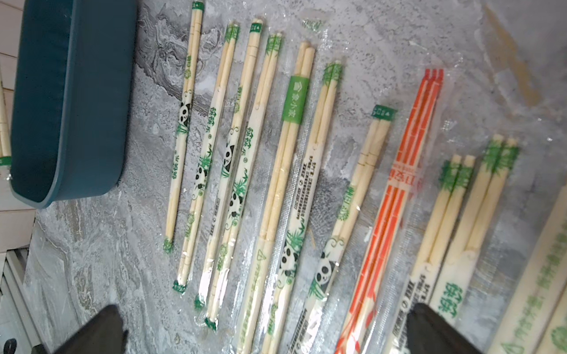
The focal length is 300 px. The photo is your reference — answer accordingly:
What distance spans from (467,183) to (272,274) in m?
0.123

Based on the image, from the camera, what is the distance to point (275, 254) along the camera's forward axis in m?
0.199

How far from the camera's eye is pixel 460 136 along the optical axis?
14.2 cm

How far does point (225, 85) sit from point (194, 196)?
8.6 cm

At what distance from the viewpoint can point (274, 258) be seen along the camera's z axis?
19.9 centimetres

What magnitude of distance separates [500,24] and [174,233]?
0.832 ft

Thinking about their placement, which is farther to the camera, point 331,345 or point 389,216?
point 331,345

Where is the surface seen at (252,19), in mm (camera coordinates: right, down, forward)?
(-23, -109, 213)

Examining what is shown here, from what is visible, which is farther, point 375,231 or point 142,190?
point 142,190

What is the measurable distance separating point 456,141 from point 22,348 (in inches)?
24.53

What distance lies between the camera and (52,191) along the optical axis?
0.250 m

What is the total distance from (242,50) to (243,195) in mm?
101

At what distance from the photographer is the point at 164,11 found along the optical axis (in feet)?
0.909

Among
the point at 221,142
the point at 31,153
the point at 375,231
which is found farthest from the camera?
the point at 31,153

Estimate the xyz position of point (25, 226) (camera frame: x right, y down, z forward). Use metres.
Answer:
(-0.477, 0.084, 0.540)

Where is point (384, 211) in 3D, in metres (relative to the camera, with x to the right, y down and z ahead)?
(0.051, 0.016, 0.156)

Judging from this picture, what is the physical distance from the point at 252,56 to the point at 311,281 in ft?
0.478

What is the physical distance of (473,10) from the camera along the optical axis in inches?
5.46

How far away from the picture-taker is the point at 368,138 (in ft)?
0.529

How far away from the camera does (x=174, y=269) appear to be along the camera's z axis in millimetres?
259

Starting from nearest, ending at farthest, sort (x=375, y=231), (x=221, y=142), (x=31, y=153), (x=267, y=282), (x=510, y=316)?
(x=510, y=316), (x=375, y=231), (x=267, y=282), (x=221, y=142), (x=31, y=153)

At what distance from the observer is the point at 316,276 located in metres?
0.178
